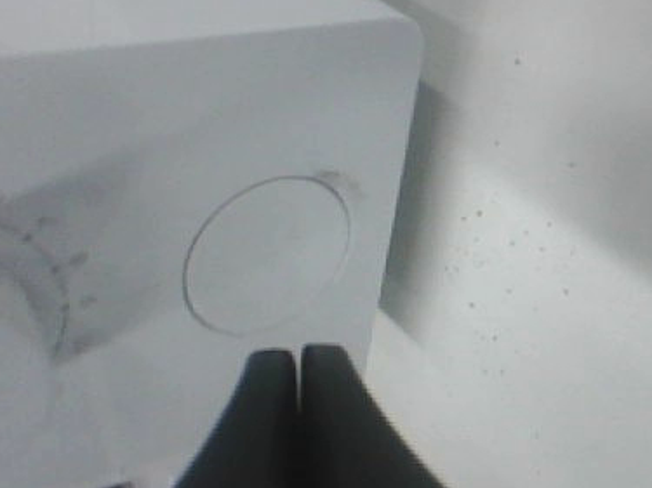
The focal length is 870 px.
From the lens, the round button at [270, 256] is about 16.1 centimetres away.
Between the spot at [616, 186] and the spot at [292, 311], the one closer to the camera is the spot at [616, 186].
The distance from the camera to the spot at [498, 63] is 16.6 centimetres.
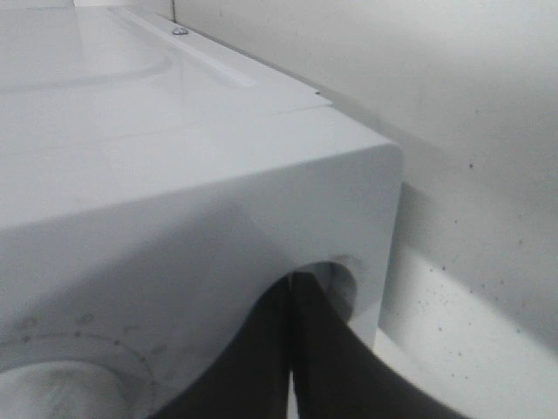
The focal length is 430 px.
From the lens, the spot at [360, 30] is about 14.0 centimetres away.
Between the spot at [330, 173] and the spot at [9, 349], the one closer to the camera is the spot at [9, 349].
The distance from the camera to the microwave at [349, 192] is 10.1 centimetres.
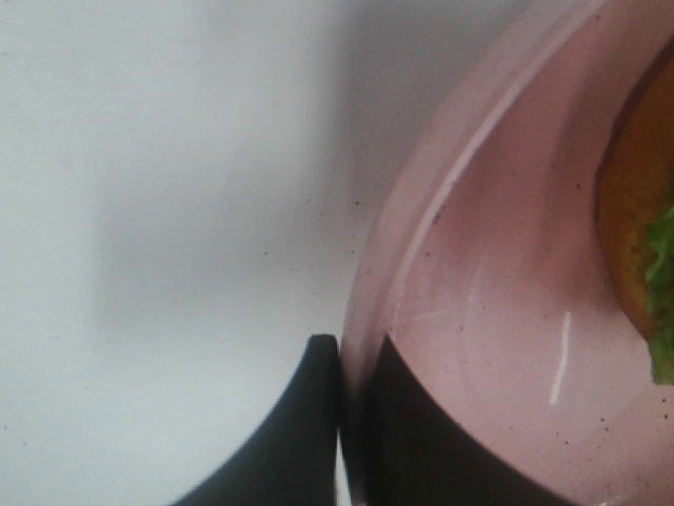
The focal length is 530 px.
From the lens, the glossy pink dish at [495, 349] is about 12.8 centimetres away.
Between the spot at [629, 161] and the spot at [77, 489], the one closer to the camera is the spot at [629, 161].
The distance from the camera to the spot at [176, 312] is 15.9 centimetres.
